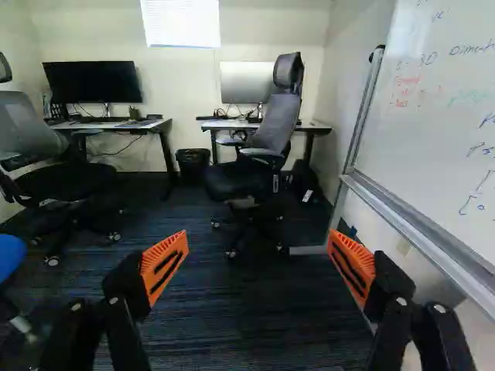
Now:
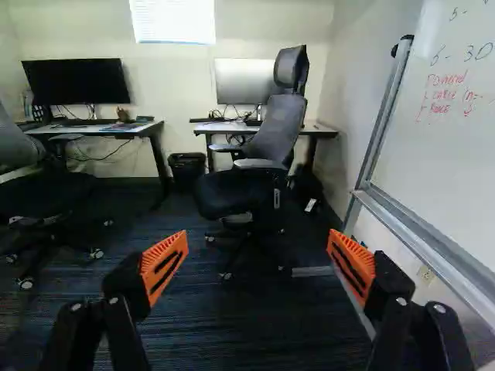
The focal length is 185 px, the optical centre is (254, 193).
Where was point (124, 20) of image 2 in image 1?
[137, 26]
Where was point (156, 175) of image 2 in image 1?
[164, 169]
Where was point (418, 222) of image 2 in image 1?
[387, 195]
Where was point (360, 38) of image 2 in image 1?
[351, 43]
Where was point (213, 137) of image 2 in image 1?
[218, 133]
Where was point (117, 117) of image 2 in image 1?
[128, 115]
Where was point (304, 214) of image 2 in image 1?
[301, 203]
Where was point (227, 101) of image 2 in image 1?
[230, 100]
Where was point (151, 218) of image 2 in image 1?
[161, 207]
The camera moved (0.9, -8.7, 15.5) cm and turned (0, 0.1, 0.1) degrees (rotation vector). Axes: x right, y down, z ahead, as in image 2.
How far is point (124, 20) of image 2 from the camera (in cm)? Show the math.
Match in image 1: (137, 26)
Lens distortion: too large to triangulate
Estimated depth ≈ 153.3 cm
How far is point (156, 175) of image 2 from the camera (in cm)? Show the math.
Match in image 1: (164, 169)
Lens distortion: small
With the camera's turn undone = (164, 169) rotated by (0, -0.1, -0.1) degrees = (164, 169)
Shift in x = 164 - 156 = 8 px, too small to triangulate
Estimated depth ≈ 225.5 cm
